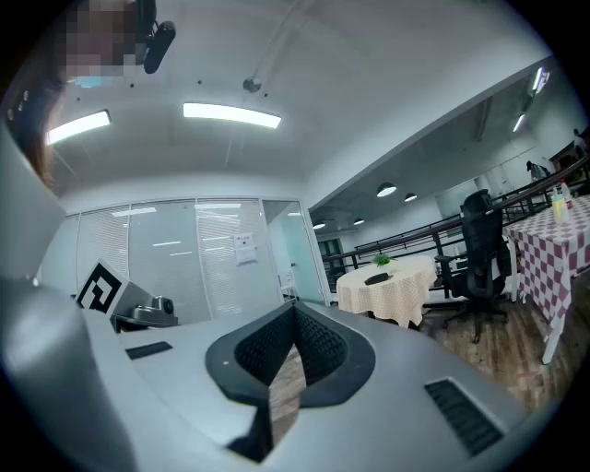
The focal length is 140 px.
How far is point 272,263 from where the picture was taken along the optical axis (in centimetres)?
233.0

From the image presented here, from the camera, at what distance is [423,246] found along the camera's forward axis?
5103 mm

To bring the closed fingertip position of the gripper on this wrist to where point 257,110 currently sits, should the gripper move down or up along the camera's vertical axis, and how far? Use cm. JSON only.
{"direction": "up", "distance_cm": 160.2}

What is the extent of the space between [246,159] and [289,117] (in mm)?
1205

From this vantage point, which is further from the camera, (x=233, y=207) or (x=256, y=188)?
(x=256, y=188)

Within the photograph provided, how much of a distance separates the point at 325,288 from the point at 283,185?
2.352m

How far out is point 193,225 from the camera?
5.984 feet

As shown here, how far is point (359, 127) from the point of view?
1.862 m

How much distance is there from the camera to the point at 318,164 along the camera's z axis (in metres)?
2.802

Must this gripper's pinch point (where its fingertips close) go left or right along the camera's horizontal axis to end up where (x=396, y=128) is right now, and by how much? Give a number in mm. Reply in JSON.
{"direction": "right", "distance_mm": 1406}

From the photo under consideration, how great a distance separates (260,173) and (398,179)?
5.034 m

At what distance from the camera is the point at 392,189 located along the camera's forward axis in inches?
117.48

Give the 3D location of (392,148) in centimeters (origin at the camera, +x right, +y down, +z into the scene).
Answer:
(133.0, -117.1, 149.2)

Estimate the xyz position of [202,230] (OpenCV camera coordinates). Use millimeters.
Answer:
(-1392, -70, 1878)

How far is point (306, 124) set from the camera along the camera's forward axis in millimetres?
2366

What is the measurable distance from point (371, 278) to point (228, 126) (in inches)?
124.22

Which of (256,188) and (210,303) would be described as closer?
(210,303)

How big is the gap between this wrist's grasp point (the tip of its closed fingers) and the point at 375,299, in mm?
1079

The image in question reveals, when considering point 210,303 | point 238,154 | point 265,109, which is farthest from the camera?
point 238,154

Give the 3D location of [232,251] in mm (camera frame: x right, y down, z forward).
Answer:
(-956, 256, 2038)

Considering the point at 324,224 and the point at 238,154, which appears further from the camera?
the point at 324,224

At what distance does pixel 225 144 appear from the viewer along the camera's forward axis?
2.388 meters

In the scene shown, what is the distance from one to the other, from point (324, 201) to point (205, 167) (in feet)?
8.025

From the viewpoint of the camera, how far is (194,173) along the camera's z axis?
2045 millimetres

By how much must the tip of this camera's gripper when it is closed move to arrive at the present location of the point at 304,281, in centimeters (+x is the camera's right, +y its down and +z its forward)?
(23.9, 104.4, 303.8)

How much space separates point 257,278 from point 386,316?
1.813m

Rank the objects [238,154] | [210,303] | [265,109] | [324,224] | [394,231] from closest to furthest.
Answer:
1. [210,303]
2. [265,109]
3. [238,154]
4. [324,224]
5. [394,231]
